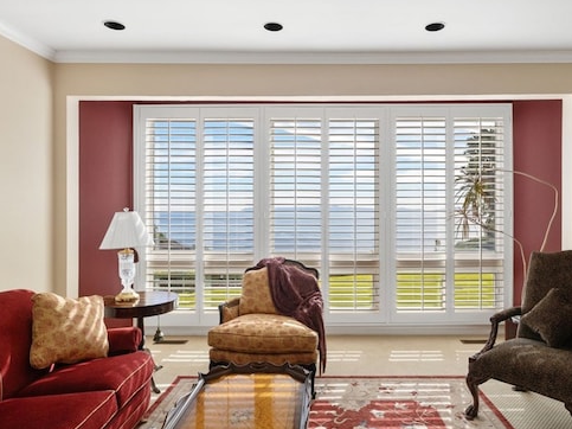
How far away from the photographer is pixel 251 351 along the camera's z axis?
330 cm

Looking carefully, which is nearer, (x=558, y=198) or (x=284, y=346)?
(x=284, y=346)

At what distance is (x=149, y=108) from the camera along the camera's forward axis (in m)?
5.02

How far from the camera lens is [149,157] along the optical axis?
5.02m

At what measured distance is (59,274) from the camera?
4500 millimetres

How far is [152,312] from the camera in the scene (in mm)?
3420

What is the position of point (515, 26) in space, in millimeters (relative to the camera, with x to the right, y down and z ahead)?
(1894, -1546, 3594)

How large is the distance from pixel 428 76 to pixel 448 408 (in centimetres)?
297

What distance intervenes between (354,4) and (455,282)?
308 centimetres

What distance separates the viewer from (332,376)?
3734 mm

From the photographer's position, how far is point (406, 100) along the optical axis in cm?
452

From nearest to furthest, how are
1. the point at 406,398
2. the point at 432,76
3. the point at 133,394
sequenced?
the point at 133,394, the point at 406,398, the point at 432,76

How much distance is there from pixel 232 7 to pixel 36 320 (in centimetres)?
252

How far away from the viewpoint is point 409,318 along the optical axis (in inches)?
192

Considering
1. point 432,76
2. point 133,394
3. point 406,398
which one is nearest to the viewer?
point 133,394

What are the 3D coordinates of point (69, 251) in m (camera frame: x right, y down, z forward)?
(-2.12, 0.37, 4.53)

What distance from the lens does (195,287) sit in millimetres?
5000

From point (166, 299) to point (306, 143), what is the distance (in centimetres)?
223

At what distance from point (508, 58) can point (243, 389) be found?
3812 mm

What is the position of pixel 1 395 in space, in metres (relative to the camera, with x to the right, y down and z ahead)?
(-1.46, 0.94, 2.40)

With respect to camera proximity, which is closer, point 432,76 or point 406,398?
point 406,398

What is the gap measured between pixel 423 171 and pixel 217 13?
2636 mm

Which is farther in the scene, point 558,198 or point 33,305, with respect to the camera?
point 558,198
